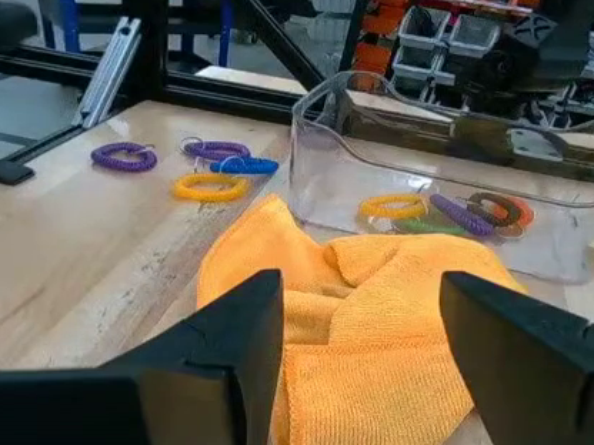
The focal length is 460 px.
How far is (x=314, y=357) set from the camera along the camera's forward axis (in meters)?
0.251

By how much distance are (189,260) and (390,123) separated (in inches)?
9.36

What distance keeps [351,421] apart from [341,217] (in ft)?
0.560

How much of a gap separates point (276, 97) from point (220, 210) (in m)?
0.229

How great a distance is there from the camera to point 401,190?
334mm

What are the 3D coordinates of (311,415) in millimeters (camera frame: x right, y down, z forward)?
(7, 94, 225)

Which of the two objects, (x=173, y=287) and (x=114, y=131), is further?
(x=114, y=131)

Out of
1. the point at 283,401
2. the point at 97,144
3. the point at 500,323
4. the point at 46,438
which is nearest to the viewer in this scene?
the point at 46,438

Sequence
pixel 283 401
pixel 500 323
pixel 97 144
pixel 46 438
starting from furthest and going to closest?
1. pixel 97 144
2. pixel 283 401
3. pixel 500 323
4. pixel 46 438

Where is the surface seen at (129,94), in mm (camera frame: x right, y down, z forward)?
(-194, -148, 535)

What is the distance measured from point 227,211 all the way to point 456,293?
0.311 metres

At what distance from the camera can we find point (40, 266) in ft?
0.993

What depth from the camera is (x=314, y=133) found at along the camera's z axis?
0.320 metres

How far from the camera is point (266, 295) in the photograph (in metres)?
0.086

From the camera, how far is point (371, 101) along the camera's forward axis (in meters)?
0.444

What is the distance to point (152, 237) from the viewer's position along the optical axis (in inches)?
13.56

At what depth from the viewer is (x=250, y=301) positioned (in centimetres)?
8.2

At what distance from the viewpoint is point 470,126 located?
1.401ft

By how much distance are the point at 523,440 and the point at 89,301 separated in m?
0.268

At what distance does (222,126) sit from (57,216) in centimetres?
23.2

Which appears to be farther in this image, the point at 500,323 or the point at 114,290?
the point at 114,290

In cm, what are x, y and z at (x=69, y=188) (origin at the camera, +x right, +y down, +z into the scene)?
(-18.5, -2.7, 37.9)
